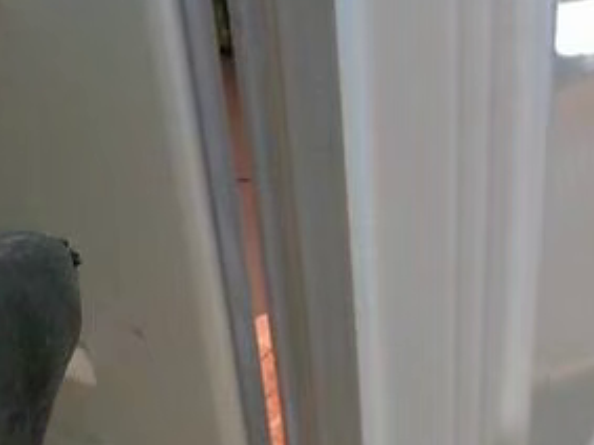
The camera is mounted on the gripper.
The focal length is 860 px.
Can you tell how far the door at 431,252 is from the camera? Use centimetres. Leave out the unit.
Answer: 29.8
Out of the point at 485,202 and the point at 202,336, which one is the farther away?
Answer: point at 202,336
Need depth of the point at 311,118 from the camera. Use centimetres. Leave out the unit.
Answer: 31.8
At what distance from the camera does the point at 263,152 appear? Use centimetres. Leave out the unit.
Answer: 33.5
